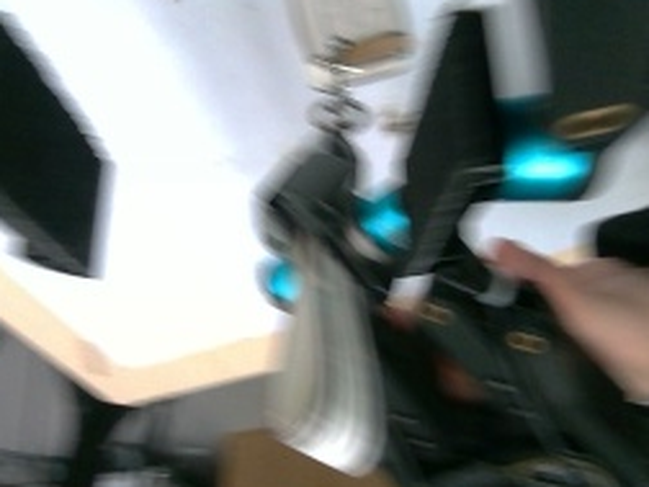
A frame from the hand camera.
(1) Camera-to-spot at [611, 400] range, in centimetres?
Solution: 14.5cm
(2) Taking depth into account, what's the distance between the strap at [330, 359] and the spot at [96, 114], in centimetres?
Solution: 28.3cm
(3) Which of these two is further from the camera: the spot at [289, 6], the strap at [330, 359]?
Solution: the spot at [289, 6]
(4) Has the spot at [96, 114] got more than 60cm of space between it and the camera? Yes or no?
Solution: no
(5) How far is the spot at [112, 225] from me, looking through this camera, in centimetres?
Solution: 42.5cm
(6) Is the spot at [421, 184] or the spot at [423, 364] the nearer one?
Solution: the spot at [421, 184]
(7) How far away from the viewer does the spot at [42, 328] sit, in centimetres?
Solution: 53.9cm
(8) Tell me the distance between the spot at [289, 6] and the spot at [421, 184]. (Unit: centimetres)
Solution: 26.2cm
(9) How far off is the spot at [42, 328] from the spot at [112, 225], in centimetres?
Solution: 18.8cm
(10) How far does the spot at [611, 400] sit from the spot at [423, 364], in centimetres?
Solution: 5.1cm
